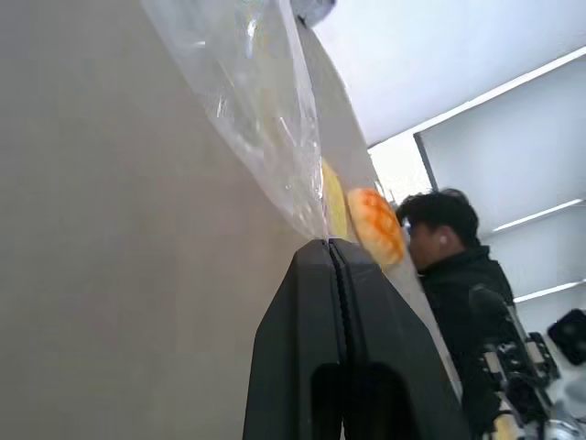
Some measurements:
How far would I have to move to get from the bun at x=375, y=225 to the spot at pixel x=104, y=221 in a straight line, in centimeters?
Estimated: 27.3 cm.
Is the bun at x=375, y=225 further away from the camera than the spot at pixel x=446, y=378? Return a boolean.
True
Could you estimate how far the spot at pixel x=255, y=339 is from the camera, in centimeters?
About 6.5 cm.
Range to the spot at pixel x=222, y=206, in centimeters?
The camera is 16.6 cm from the spot at pixel x=222, y=206.
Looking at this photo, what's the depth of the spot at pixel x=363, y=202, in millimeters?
It's about 357 mm away.
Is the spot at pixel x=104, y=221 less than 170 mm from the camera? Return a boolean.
True
